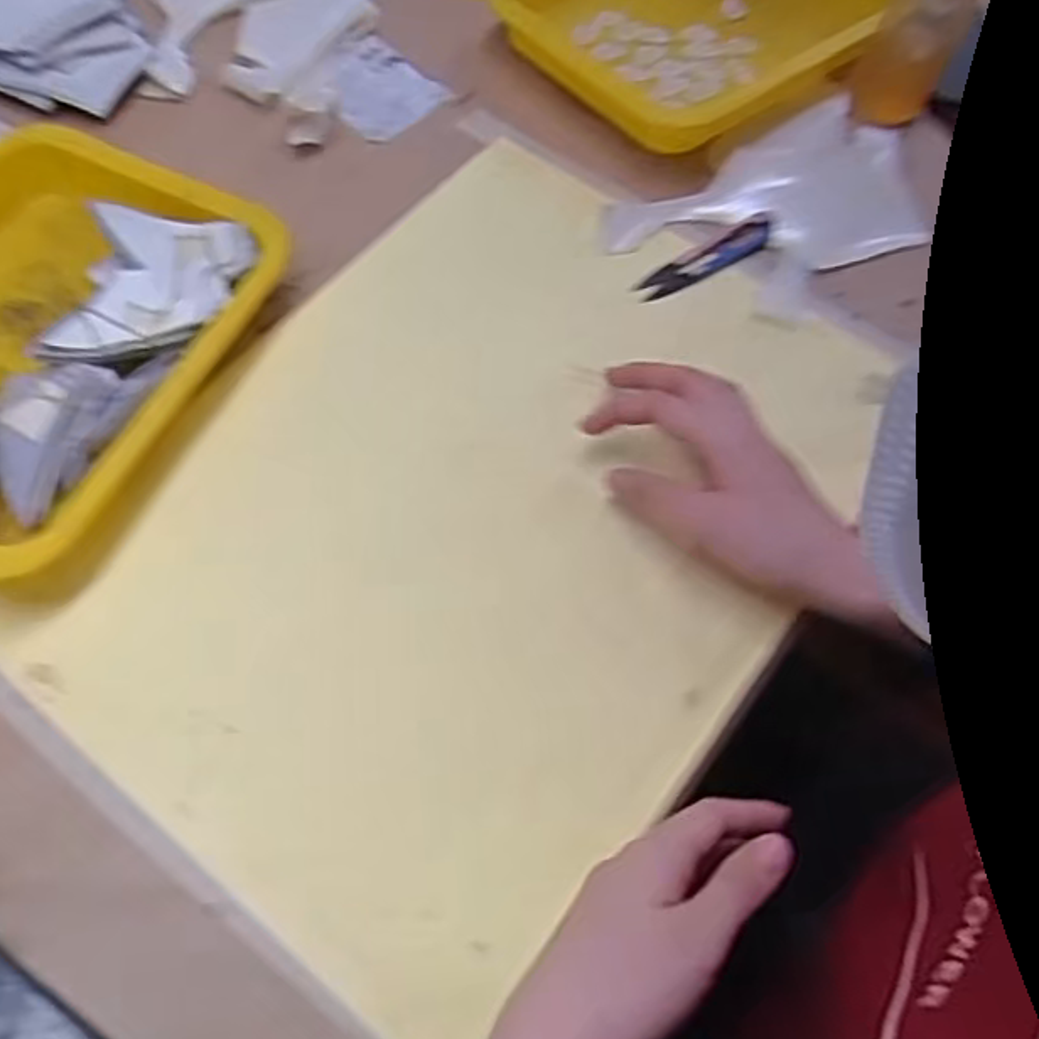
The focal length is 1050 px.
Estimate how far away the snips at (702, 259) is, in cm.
63.0
